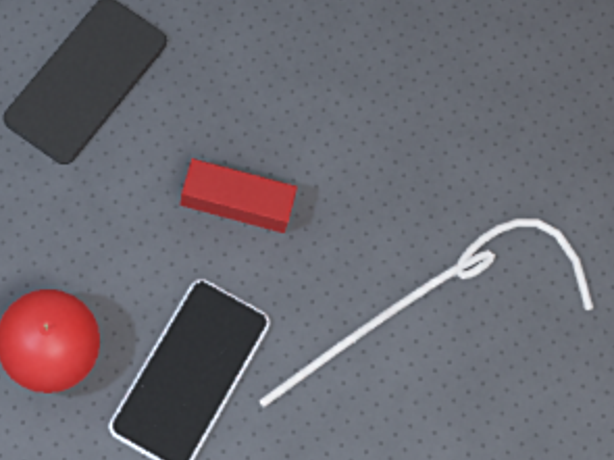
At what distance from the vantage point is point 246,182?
1.275 m

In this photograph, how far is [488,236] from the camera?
1312 millimetres

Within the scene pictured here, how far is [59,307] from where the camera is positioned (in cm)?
117.9

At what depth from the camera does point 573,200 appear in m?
1.340

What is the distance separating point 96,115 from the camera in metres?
1.304

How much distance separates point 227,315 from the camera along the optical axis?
1.260 m
